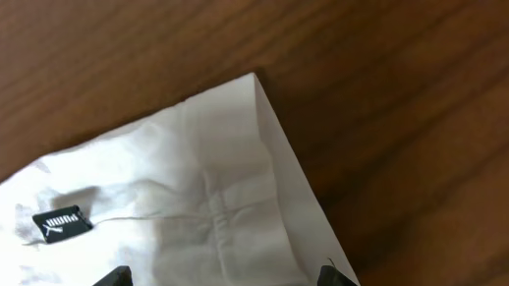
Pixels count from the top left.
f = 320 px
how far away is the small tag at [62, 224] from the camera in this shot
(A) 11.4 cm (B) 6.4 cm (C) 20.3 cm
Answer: (A)
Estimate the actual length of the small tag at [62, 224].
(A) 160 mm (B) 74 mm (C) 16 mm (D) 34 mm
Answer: (C)
